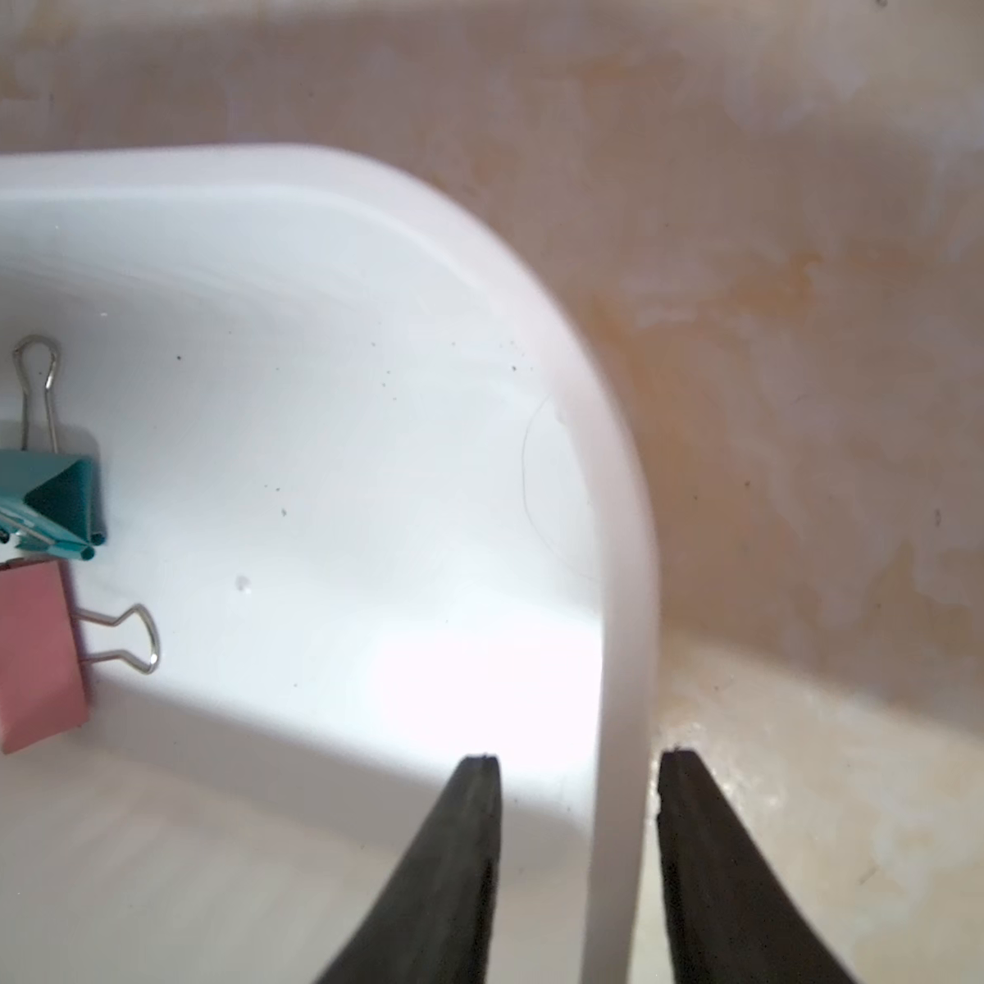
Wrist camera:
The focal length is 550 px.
How far to the left or right of where the gripper is pointing is the teal binder clip @ [28, 494]?
Answer: About 15.9cm left, I think.
Looking through the wrist camera, do I go up or down to face the teal binder clip @ [28, 494] head-on?
Answer: Looks like up.
Measured only along the gripper's pointing direction, how far away from the fingertips is the teal binder clip @ [28, 494]?
Answer: 8.0cm more.
